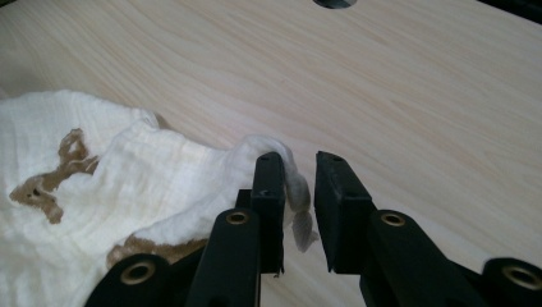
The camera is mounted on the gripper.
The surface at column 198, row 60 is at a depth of 24.4 cm.
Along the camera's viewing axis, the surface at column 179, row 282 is 6.0 cm out.
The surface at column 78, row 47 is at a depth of 25.7 cm.
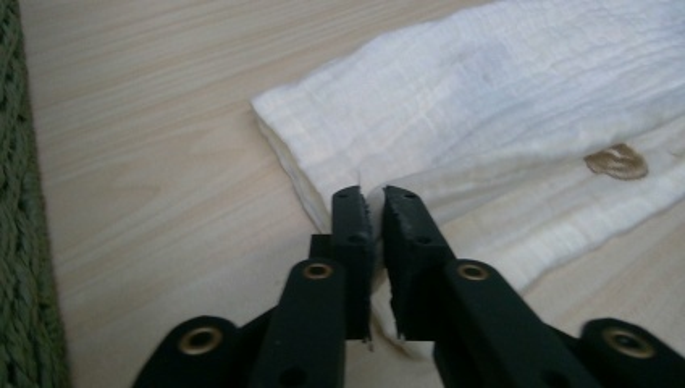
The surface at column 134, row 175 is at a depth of 16.3 cm.
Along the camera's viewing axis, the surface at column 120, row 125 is 17.9 cm out.
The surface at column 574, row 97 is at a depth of 17.8 cm.
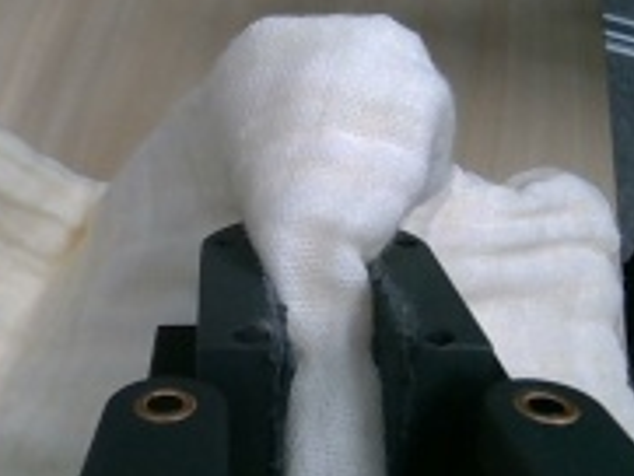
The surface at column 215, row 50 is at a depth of 29.0 cm.
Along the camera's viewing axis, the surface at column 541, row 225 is 11.3 cm out.
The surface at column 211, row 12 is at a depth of 30.0 cm.
